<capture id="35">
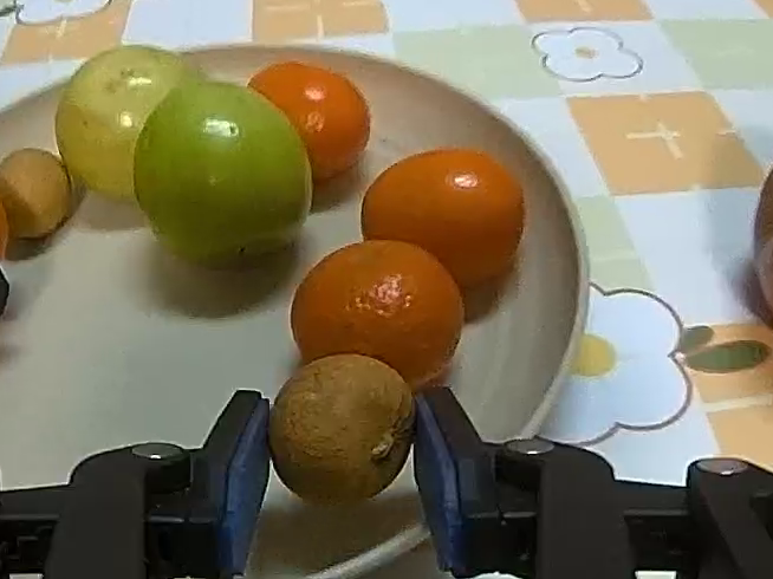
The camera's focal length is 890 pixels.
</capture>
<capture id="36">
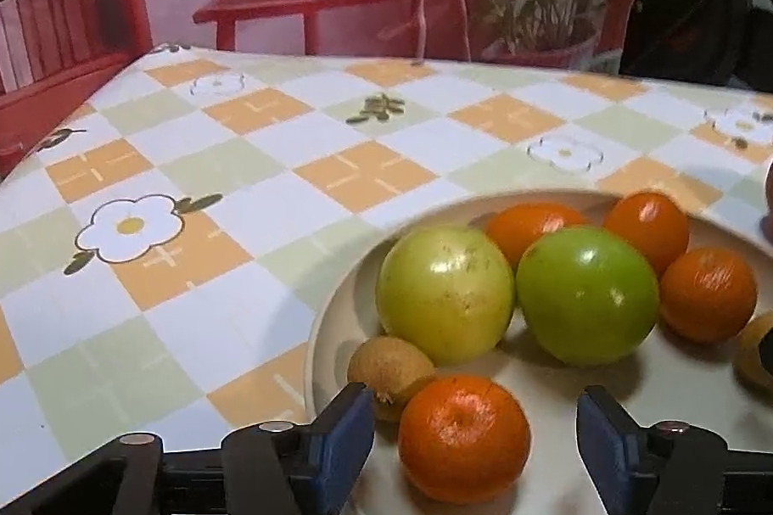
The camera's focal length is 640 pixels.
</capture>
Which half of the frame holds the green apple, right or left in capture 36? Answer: Right
